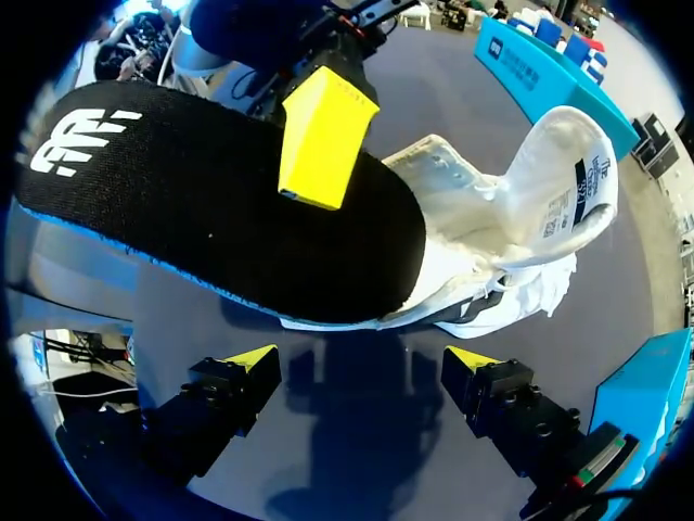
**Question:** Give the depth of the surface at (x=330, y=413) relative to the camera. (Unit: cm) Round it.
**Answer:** approximately 17 centimetres

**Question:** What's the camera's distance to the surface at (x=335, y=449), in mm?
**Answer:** approximately 158 millimetres

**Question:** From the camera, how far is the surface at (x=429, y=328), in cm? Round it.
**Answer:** approximately 19 centimetres

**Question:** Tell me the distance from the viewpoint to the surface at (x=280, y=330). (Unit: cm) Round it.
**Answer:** approximately 19 centimetres

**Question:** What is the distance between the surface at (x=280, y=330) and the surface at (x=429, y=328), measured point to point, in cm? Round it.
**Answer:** approximately 13 centimetres

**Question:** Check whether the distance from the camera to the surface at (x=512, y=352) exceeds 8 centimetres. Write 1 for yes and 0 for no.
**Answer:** 1

